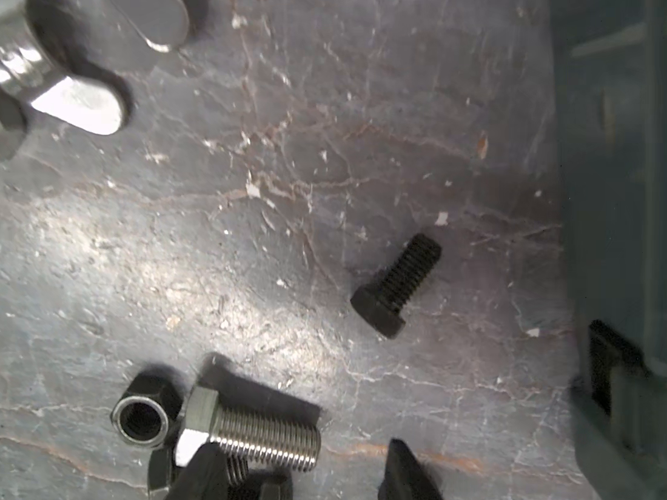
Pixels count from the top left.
Depth reading at the black nut located at x=142, y=414 (centimeters)? Answer: about 14.5 centimeters
Given 7 centimeters, is the black screw located at x=397, y=288 nearer the camera than that? (yes/no) Answer: no
Please report the distance between the lens and the spot at x=225, y=447. I need it in centimeters. Answer: about 13.8 centimeters
Need the closer of the spot at x=456, y=82 and the spot at x=235, y=353 to the camera. Answer: the spot at x=456, y=82
What's the z-distance of the short silver screw located at x=262, y=432 from the camera (centimeters)? Answer: about 14.3 centimeters
For the spot at x=657, y=446 and the spot at x=177, y=334, whose distance to the camera is larger? Answer: the spot at x=177, y=334
Give the depth of the spot at x=512, y=3 relative to the camera. I need it in centimeters. Answer: about 12.4 centimeters
